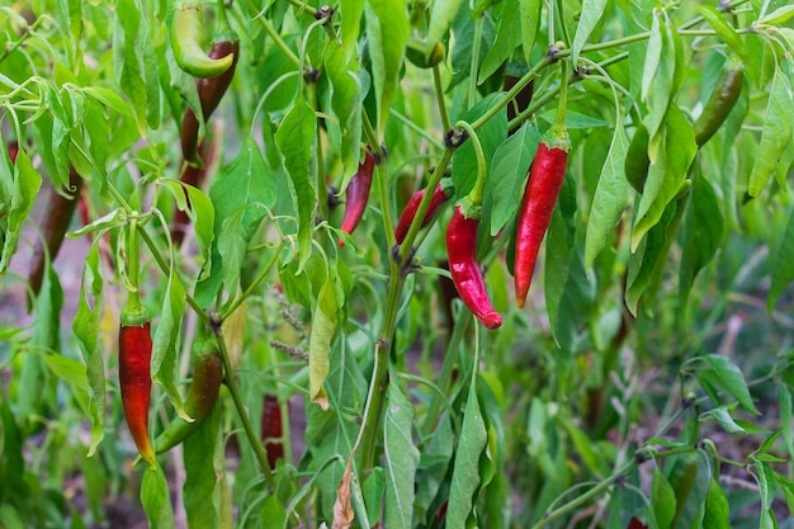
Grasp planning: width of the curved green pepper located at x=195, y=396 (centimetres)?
1.7

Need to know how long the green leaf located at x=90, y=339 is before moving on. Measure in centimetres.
11.8

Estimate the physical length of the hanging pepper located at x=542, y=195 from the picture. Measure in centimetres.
13.7

